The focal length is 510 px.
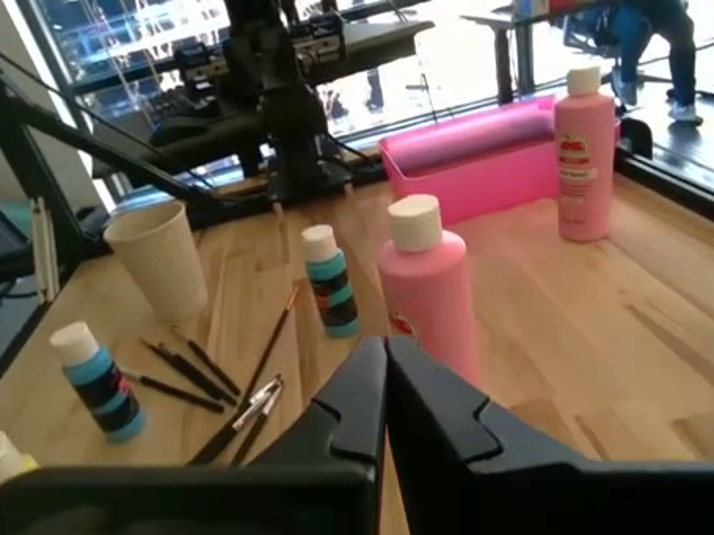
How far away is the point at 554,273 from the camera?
466 millimetres

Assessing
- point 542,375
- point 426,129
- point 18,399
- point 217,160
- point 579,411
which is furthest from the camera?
point 217,160

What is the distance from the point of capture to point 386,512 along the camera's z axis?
0.30 metres

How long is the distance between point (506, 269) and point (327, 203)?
0.31 metres

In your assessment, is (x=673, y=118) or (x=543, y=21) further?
(x=673, y=118)

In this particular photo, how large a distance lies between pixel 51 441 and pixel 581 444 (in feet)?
1.32

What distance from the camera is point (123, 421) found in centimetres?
38.7

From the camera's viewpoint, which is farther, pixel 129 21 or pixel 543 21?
pixel 129 21

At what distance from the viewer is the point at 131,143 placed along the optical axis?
990 millimetres

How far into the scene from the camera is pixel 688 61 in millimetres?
2670

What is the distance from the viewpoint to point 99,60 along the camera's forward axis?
10.438 feet

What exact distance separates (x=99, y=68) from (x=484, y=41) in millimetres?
2492

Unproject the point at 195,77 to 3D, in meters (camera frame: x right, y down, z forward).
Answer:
(-0.180, -0.210, 0.559)

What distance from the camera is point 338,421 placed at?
0.222 ft

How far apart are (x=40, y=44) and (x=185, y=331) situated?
3434 millimetres

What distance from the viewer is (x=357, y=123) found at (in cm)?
340.8

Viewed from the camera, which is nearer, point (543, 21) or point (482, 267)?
point (482, 267)

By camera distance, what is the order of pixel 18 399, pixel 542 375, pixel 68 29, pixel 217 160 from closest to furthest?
pixel 542 375 → pixel 18 399 → pixel 217 160 → pixel 68 29

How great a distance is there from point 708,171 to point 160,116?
2.25 meters

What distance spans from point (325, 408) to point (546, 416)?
30.2 centimetres

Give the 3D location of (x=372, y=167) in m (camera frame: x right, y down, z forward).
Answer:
(0.022, -0.148, 0.757)

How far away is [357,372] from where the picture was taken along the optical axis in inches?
3.35

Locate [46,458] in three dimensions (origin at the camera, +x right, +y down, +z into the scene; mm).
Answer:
(-247, 152, 395)
